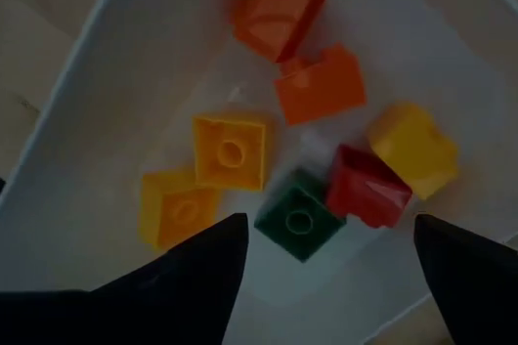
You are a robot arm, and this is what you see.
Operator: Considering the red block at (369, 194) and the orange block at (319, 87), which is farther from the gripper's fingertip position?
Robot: The orange block.
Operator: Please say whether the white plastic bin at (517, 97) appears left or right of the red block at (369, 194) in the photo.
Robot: Right.
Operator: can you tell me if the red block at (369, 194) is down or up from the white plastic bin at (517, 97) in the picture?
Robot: Down.
